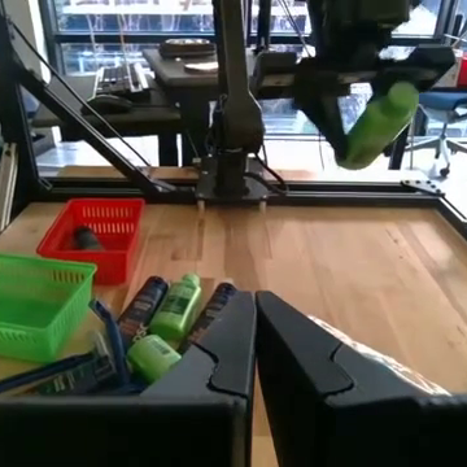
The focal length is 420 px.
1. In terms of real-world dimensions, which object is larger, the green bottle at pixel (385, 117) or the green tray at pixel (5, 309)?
green tray
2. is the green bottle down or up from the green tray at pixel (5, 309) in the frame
up
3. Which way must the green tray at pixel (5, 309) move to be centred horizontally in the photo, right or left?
right
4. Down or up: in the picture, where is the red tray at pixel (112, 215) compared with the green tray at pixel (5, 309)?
up
